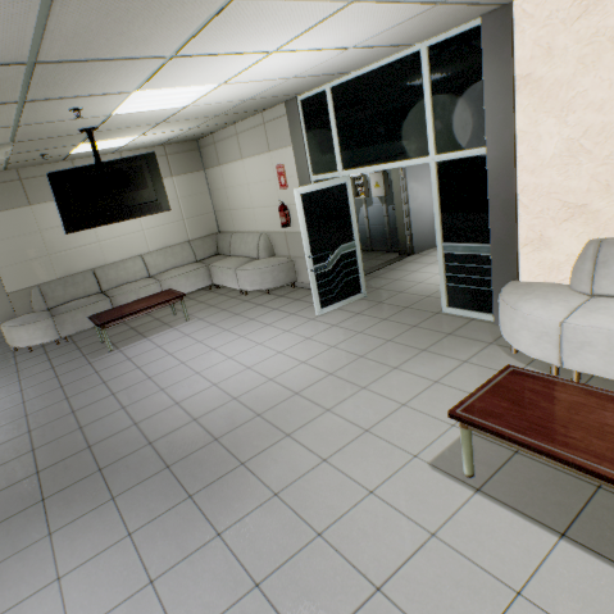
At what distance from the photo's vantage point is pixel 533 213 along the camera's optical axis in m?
4.49

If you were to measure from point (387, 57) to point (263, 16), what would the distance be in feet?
9.44

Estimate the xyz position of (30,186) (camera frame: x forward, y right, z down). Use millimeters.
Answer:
(7348, -5352, -2324)

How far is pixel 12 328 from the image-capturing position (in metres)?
7.08

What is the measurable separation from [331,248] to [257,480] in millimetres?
3949

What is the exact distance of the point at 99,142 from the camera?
6.39 metres

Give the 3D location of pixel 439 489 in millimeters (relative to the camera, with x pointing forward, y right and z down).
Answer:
(2983, 895, 1263)

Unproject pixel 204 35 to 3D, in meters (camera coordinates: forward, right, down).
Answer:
(2.81, -0.74, -1.92)

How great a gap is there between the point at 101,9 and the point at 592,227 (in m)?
4.38

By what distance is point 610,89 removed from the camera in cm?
370

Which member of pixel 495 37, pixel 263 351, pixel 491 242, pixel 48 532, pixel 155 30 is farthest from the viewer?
pixel 263 351

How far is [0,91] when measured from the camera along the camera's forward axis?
2.89 m

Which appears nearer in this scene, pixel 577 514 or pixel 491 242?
pixel 577 514

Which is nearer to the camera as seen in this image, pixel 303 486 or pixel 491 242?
pixel 303 486

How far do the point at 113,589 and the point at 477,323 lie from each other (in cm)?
463

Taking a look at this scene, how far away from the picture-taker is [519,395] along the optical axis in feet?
9.71

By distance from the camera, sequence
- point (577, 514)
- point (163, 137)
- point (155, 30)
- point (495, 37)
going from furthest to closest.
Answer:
point (163, 137) > point (495, 37) > point (577, 514) > point (155, 30)

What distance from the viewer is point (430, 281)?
23.5ft

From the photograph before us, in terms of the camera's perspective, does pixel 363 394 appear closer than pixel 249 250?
Yes

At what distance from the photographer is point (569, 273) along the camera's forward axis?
14.6 ft

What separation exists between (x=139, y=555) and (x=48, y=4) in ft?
11.0

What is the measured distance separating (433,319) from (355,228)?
6.29 feet

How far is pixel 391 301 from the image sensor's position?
656cm
